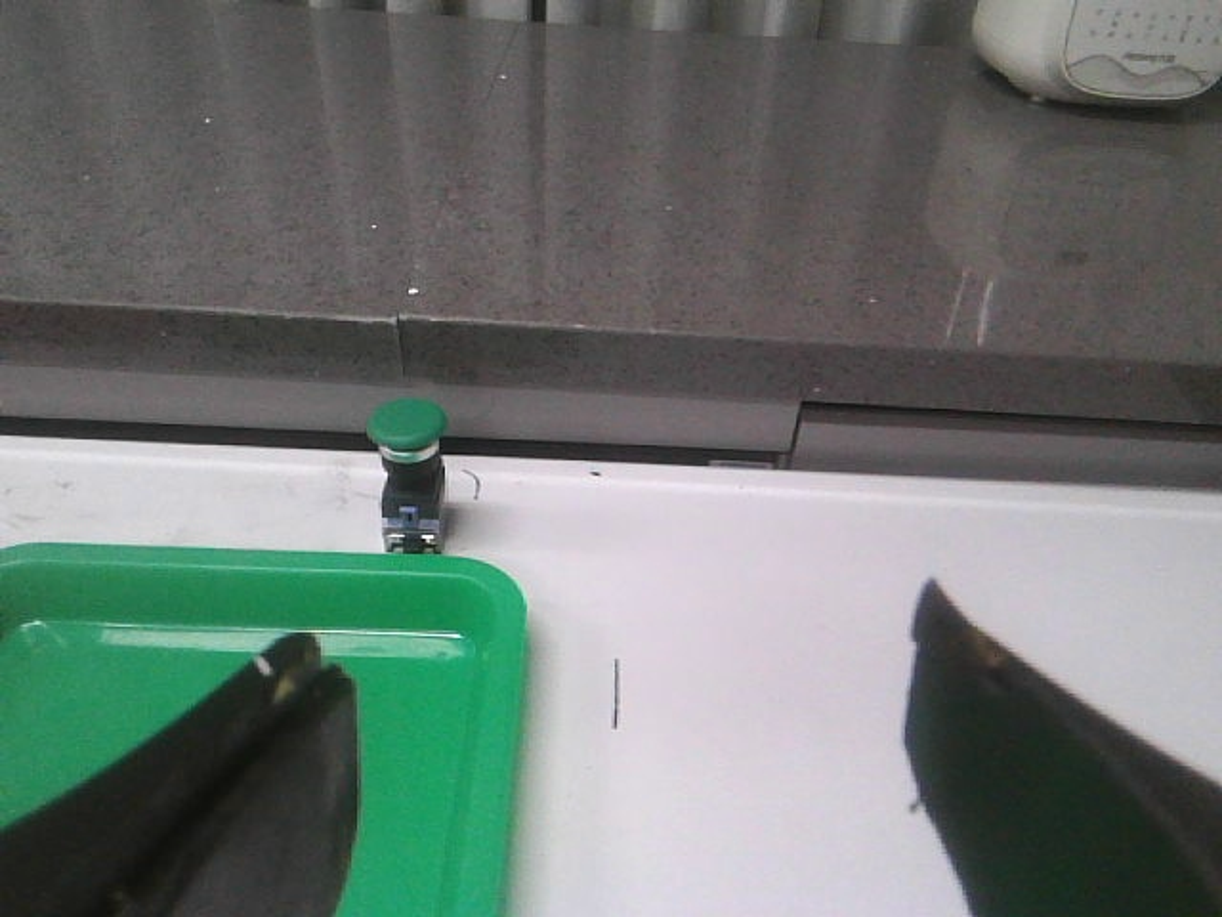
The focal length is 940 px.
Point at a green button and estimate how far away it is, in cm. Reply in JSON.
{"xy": [405, 425], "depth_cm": 45.5}
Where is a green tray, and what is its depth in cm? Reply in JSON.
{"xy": [117, 635], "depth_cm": 43.6}
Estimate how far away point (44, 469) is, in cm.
53.2
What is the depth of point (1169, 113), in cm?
85.2
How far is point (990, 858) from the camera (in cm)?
9.4
